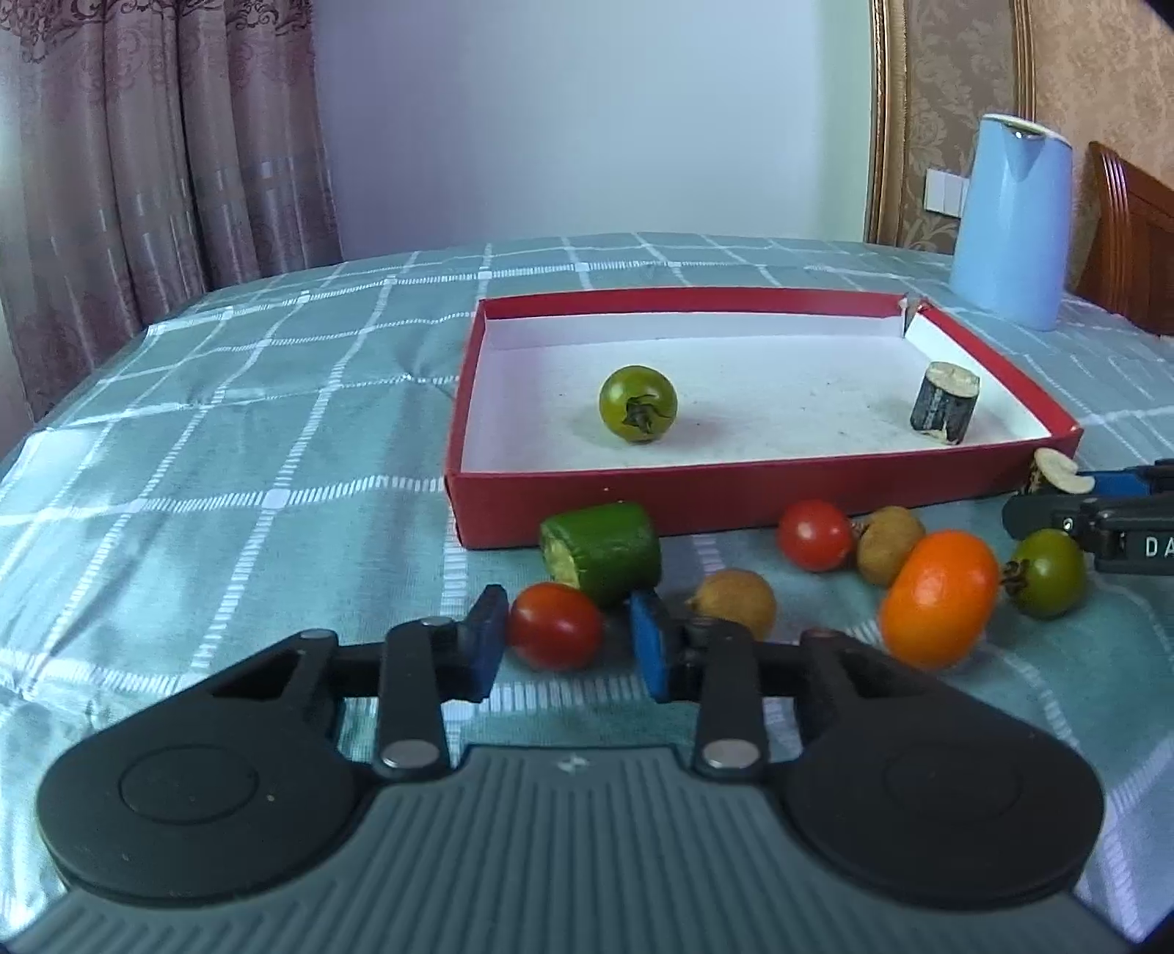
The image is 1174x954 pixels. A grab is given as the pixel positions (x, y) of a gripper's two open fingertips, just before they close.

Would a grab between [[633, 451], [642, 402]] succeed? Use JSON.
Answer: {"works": true}

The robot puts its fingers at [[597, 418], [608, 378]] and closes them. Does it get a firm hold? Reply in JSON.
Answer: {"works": false, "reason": "finger_hits_object"}

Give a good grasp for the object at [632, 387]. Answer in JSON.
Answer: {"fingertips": [[566, 437], [707, 415]]}

